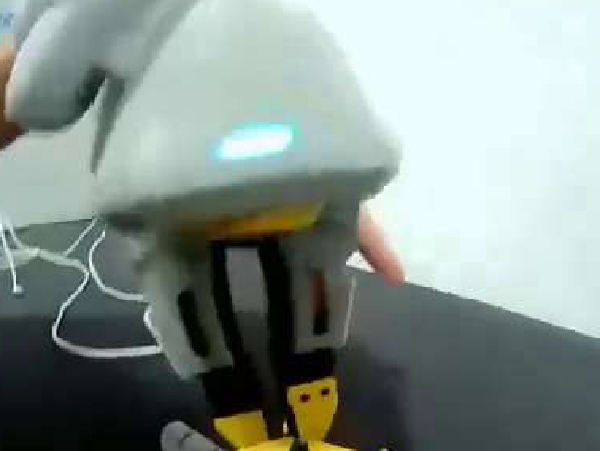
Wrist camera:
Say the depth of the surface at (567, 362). roughly 0.247 m
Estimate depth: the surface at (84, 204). roughly 0.776 m
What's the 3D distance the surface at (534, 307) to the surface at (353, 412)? roughly 0.358 m
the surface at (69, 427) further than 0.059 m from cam yes
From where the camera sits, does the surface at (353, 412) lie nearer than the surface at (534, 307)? yes
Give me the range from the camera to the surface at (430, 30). roughly 0.439 m
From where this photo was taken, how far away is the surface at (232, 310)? roughly 0.124 m
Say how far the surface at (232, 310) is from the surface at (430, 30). roughly 0.522 m
